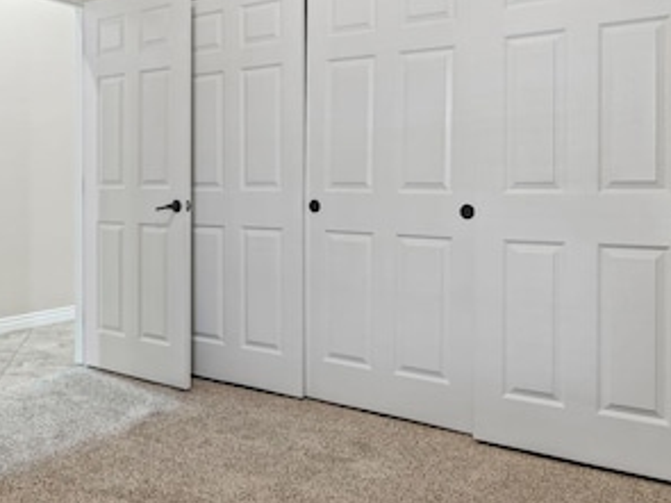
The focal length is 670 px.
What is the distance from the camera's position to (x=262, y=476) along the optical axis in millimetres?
2353

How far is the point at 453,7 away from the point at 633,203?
1015mm

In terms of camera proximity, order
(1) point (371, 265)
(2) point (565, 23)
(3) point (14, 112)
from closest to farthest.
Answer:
(2) point (565, 23), (1) point (371, 265), (3) point (14, 112)

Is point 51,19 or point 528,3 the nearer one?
point 528,3

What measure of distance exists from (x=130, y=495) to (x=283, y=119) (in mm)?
1769

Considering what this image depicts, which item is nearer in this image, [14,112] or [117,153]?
[117,153]

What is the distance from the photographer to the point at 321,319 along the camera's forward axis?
3.16 m

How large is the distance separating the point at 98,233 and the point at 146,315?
0.55 meters

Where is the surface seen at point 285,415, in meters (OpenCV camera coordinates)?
(-0.24, 0.70, 2.98)

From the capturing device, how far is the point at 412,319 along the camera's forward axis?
2.95 metres

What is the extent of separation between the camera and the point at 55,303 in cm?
491

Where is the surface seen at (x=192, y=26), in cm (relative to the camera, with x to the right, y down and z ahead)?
(-75, -116, 328)

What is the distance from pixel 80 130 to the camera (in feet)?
11.5

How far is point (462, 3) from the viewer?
270 centimetres

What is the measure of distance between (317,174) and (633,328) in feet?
4.54

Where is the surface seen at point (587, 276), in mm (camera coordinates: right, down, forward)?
(872, 76, 2567)

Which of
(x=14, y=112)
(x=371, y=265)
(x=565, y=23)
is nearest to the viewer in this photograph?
(x=565, y=23)

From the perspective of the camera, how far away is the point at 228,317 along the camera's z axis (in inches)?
133

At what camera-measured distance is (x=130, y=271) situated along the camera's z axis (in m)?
3.41

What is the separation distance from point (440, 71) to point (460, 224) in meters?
0.63

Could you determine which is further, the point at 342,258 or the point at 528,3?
the point at 342,258

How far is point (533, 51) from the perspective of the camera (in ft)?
8.44

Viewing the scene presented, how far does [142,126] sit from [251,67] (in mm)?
665
